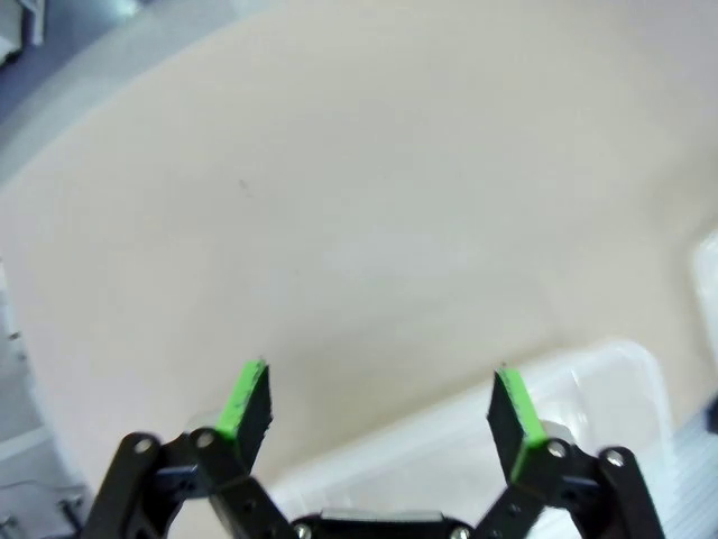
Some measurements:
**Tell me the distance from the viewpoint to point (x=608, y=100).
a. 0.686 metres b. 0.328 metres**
b.

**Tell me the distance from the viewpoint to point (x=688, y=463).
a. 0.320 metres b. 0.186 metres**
a.

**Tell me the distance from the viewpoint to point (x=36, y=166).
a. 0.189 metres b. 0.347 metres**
b.

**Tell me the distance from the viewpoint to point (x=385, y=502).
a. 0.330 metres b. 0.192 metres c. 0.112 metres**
a.

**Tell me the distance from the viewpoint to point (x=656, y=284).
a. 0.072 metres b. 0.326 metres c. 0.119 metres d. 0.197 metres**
b.

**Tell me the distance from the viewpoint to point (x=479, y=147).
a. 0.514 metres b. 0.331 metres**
b.

